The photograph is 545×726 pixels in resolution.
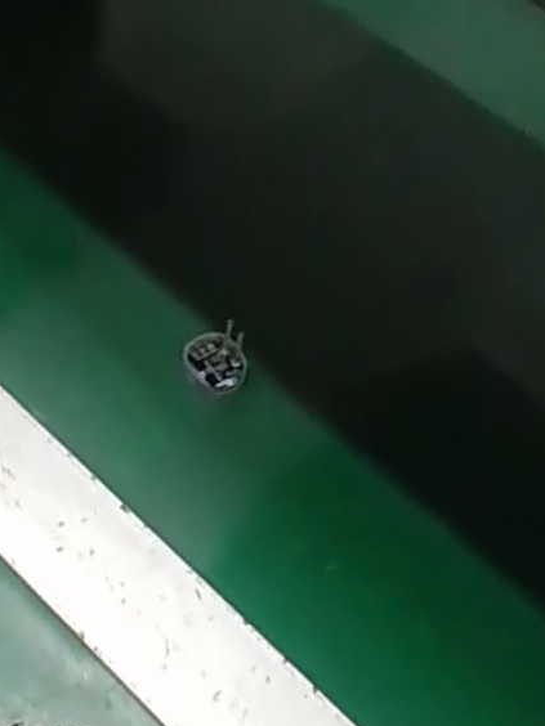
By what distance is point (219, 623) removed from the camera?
0.982 ft

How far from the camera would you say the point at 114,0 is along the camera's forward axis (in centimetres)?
53.8

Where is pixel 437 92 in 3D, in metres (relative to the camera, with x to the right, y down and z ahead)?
(0.104, -0.170, 0.597)

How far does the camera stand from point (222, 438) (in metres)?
0.355

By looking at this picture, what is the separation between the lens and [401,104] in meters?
0.602

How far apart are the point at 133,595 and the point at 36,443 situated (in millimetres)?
77

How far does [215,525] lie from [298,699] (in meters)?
0.083

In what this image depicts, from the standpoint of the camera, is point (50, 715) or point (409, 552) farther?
point (409, 552)

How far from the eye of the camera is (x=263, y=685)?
0.944 ft

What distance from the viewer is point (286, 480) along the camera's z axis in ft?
1.121

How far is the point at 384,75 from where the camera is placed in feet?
1.916

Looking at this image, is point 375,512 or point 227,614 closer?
point 227,614

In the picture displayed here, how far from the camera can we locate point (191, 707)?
27.9 centimetres

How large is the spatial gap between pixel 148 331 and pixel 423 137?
0.320m

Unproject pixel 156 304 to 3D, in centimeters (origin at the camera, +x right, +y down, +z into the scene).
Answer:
(-5.4, -2.5, 38.6)

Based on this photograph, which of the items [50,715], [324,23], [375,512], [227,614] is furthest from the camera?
[324,23]

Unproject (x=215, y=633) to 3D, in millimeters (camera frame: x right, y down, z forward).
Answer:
(-21, 102, 297)

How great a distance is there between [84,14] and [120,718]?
1.420 ft

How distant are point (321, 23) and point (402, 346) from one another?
10.02 inches

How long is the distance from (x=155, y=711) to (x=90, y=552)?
0.066 metres

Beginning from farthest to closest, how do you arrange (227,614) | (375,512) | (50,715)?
(375,512)
(227,614)
(50,715)

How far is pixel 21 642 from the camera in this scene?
284 millimetres
